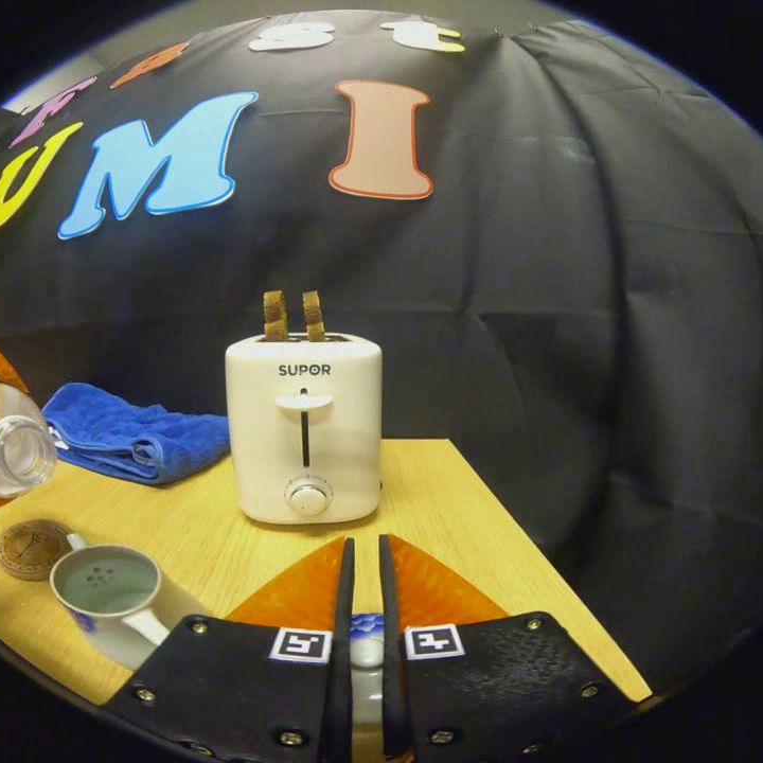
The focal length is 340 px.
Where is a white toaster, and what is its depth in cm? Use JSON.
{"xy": [305, 385], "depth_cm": 23.0}
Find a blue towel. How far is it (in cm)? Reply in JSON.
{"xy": [136, 443], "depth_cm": 30.8}
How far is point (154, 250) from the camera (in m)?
0.386
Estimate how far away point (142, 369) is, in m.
0.434
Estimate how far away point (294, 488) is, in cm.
24.4
